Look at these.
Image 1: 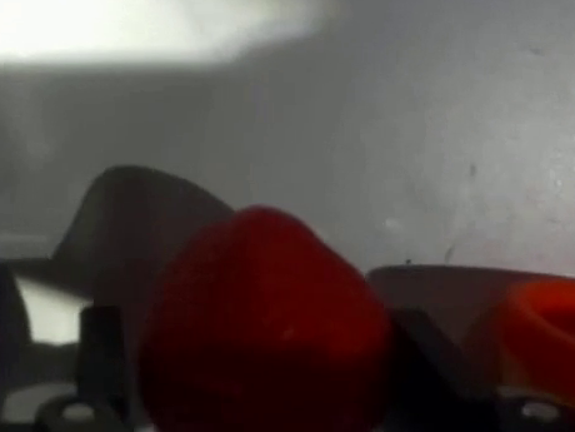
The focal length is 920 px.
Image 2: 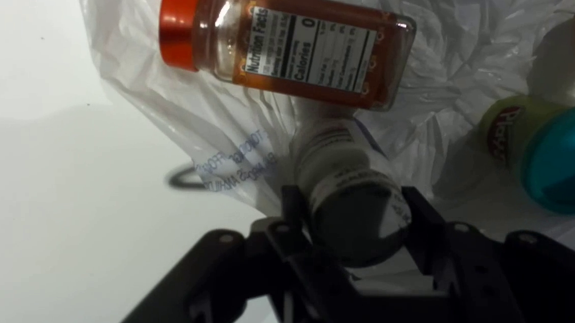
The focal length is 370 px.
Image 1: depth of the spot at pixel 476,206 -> 0.194 metres
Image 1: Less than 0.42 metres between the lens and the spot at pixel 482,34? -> yes
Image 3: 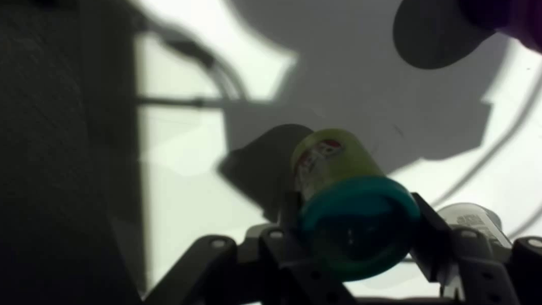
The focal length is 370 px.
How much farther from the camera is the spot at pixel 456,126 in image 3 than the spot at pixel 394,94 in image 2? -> 0.051 metres
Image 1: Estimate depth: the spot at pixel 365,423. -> 0.153 metres
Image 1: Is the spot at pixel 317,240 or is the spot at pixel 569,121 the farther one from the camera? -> the spot at pixel 569,121
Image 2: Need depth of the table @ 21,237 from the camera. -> 0.246 metres
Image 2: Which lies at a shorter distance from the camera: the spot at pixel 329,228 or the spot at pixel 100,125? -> the spot at pixel 329,228
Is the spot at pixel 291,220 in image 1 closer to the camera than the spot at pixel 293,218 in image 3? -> no
